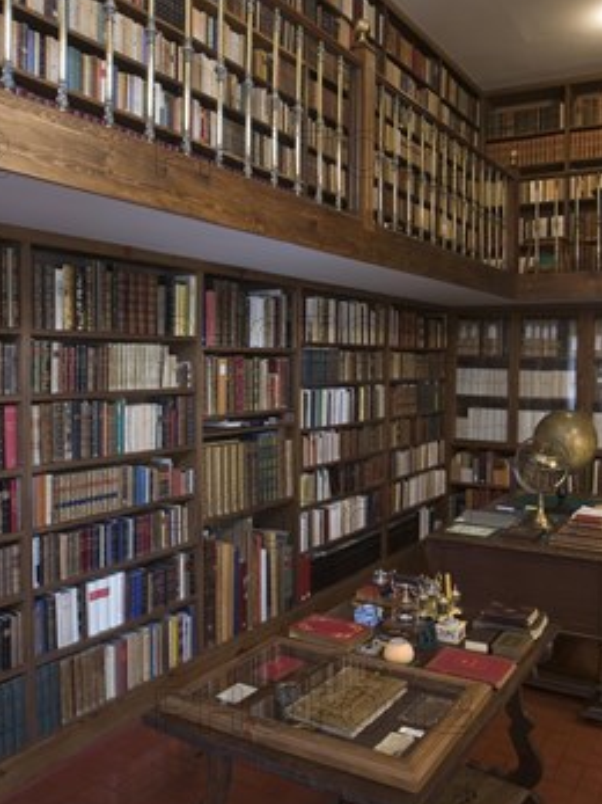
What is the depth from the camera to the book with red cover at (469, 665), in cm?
197.3
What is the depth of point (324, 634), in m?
2.184
